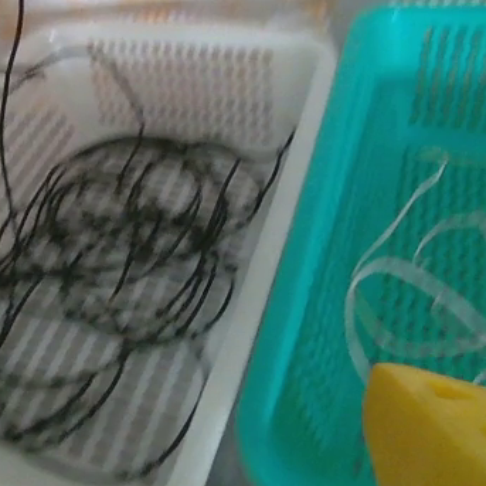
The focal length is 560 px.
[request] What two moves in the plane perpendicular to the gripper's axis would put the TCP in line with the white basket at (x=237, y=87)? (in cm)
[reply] 5.9cm to the right and 5.2cm down
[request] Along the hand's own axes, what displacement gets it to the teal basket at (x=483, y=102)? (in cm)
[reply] 24.0cm to the right, 5.4cm down and 32.9cm forward
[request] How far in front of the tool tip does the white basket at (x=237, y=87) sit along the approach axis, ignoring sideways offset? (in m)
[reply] 0.362m
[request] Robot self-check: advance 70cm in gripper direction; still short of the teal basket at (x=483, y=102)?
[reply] no
